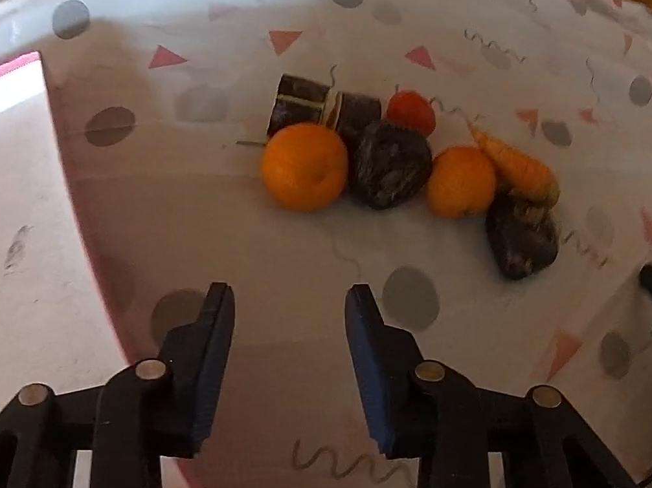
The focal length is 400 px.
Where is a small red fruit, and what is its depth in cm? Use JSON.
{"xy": [407, 108], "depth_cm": 21.8}
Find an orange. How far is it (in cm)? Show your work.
Pixel: (303, 158)
Opposite edges: (260, 167), (348, 167)
Span in pixels = 348 − 260 = 88 px
Real span ≈ 4.0 cm
Distance from the camera = focal length × real span / span in pixels = 400 × 4.0 / 88 = 18.2 cm
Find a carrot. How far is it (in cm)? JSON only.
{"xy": [529, 175], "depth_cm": 18.2}
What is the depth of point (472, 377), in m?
0.156
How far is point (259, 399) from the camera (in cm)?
14.6
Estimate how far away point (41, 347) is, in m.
0.142
